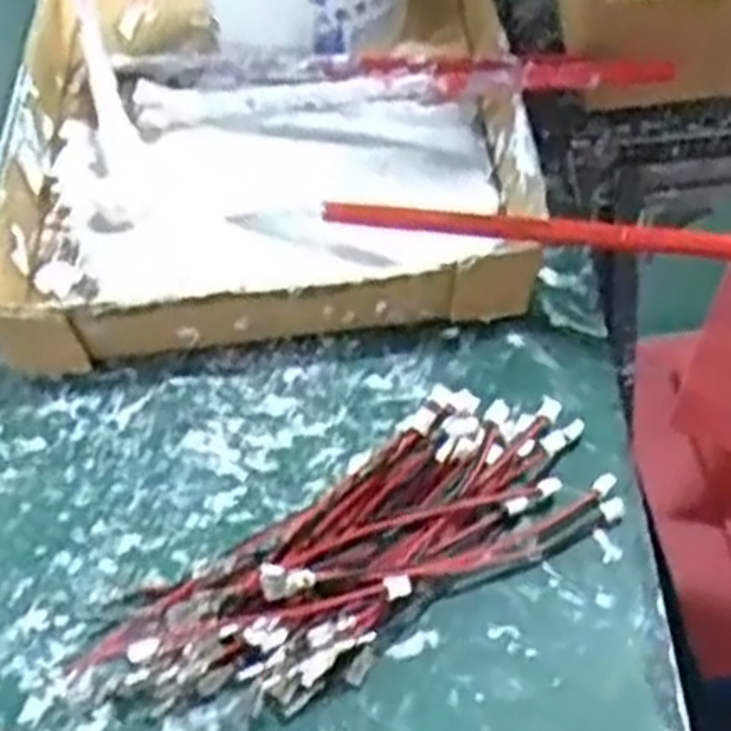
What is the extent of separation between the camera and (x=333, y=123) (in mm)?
596

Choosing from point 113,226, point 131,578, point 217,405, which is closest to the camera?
point 131,578

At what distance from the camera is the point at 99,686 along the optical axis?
0.40 metres

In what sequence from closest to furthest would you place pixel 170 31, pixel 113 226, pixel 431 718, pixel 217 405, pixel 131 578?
pixel 431 718 < pixel 131 578 < pixel 217 405 < pixel 113 226 < pixel 170 31

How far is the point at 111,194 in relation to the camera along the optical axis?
57.1 cm

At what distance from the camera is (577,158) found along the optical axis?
1.858 feet

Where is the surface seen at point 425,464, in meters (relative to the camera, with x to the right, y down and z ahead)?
(0.023, 0.038, 0.424)

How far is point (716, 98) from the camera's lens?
0.55m

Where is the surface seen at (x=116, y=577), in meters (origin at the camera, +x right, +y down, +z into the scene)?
(-0.091, 0.079, 0.427)

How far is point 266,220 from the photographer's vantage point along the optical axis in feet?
1.76

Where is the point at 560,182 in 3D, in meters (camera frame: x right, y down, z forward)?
(0.096, -0.089, 0.545)

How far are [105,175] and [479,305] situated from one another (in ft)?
0.70

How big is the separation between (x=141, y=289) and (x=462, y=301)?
0.492 feet

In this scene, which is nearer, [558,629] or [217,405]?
[558,629]

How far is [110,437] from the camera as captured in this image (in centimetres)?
47.3

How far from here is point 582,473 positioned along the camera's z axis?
1.398ft

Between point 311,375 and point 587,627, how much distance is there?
166mm

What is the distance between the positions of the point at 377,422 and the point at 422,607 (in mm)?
89

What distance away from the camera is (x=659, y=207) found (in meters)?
0.60

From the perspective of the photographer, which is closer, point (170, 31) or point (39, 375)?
point (39, 375)

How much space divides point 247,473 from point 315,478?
2.8cm

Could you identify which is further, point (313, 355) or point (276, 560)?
point (313, 355)

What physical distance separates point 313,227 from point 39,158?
6.10 inches
